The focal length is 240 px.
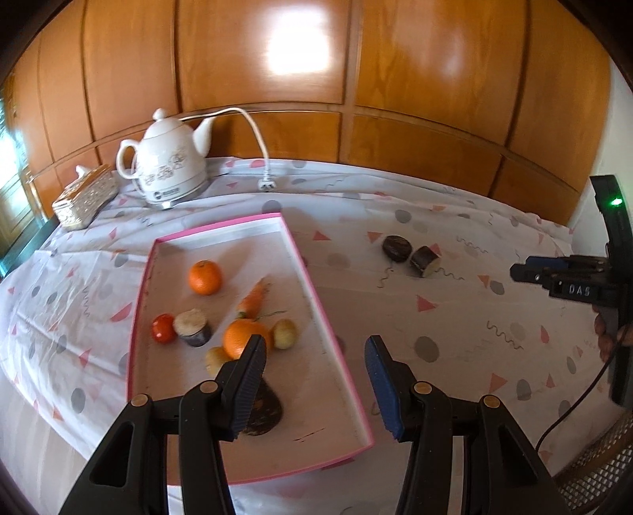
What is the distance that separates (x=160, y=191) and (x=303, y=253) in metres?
0.320

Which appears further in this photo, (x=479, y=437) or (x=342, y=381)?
(x=342, y=381)

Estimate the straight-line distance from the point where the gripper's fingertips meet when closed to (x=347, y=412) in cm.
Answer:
9.7

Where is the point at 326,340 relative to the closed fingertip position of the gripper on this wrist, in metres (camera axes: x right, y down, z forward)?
(0.011, 0.023, 0.082)

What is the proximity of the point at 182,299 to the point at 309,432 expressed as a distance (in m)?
0.199

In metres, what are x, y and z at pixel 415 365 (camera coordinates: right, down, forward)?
(0.101, 0.089, 0.216)

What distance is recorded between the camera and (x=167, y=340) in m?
0.204

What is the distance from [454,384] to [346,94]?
1.686 feet

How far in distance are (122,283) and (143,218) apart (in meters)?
0.154

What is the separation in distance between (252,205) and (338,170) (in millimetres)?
218

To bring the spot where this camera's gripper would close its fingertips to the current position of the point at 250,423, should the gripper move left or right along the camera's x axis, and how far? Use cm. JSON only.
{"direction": "left", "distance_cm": 4.5}

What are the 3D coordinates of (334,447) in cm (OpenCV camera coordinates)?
(1.5, 13.6, 15.8)

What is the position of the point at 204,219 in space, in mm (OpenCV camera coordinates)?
(-173, -88, 348)

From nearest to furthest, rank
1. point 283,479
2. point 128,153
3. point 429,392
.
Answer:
point 429,392 → point 283,479 → point 128,153

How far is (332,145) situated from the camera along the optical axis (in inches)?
18.39

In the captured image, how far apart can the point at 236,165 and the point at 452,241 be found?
0.465m

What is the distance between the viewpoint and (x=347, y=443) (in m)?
0.160

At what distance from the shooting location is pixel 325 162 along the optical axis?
0.496 m

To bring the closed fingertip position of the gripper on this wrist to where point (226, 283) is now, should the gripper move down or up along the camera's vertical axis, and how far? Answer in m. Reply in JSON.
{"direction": "up", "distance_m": 0.026}

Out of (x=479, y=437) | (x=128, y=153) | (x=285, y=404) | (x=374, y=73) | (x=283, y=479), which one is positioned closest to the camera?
(x=479, y=437)

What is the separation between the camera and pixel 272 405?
16.2 cm

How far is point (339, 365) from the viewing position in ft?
0.615

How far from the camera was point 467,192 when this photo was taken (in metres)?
0.475

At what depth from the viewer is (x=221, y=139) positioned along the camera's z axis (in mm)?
466

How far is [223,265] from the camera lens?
0.293m

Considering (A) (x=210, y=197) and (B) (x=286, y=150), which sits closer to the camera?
(A) (x=210, y=197)

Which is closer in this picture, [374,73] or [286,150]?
[374,73]
